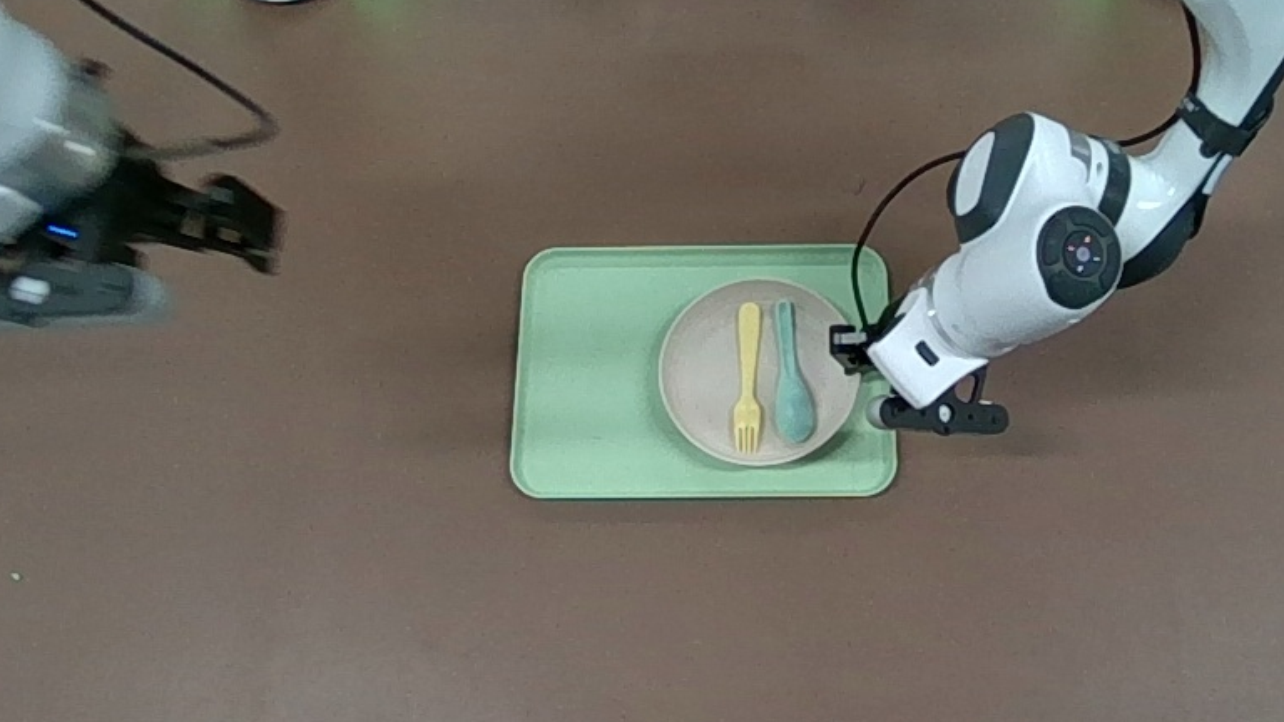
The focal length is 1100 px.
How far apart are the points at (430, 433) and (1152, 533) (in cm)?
72.0
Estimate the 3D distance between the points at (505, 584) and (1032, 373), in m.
0.57
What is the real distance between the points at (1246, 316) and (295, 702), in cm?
101.2
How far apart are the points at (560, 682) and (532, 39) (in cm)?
71.8
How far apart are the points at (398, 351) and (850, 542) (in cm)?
50.3
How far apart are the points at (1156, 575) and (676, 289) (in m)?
0.55
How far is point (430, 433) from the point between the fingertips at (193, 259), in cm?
40.7
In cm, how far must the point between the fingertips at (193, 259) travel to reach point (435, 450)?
40.9
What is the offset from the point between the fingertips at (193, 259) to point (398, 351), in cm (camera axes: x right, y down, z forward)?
2.0, 7.0, 40.2
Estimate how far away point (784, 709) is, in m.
1.01
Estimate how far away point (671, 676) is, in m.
1.03
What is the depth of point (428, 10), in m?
1.30
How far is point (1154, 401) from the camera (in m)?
1.11
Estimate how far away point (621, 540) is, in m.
1.07
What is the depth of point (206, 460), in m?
1.11
